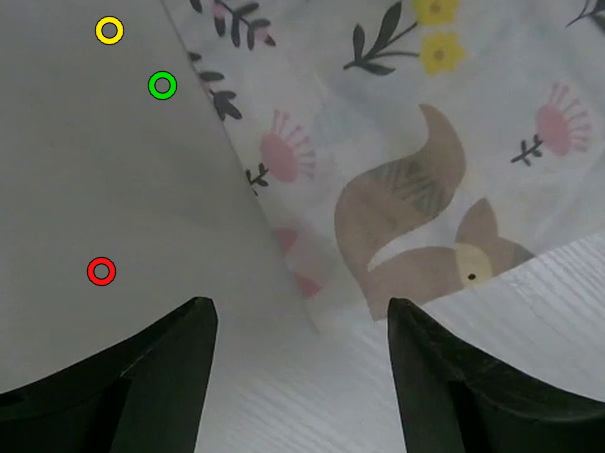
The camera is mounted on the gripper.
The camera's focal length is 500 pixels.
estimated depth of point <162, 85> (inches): 7
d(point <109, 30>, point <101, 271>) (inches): 3
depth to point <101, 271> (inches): 7
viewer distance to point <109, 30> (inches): 7
